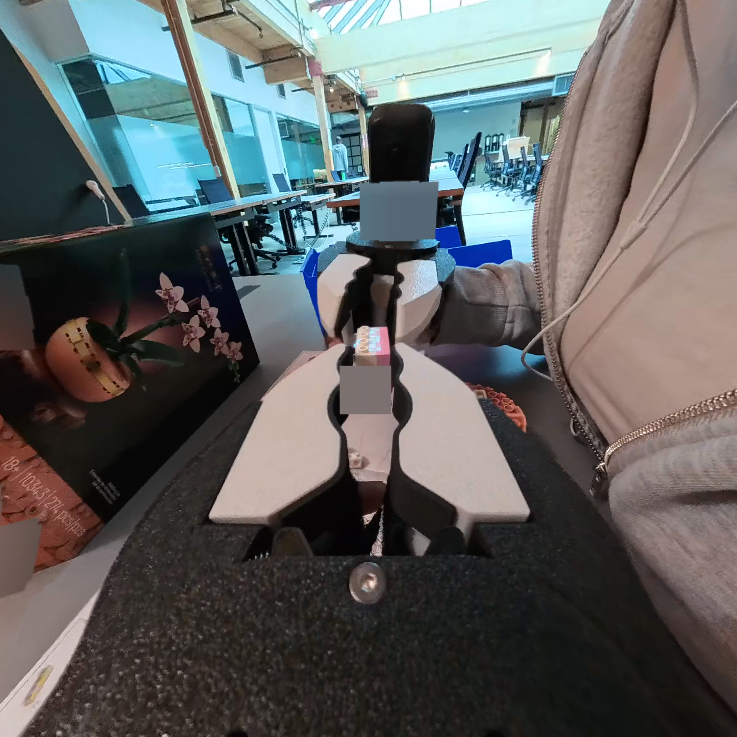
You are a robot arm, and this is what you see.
the surface at (x=128, y=27) distance from viewpoint - 3667 mm
the surface at (x=157, y=482) camera depth - 267 mm
depth at the surface at (x=247, y=438) - 82 mm
estimated depth of the surface at (x=551, y=39) - 4822 mm
depth at the surface at (x=101, y=29) - 3452 mm
depth to the surface at (x=281, y=320) - 562 mm
range to the surface at (x=569, y=320) - 222 mm
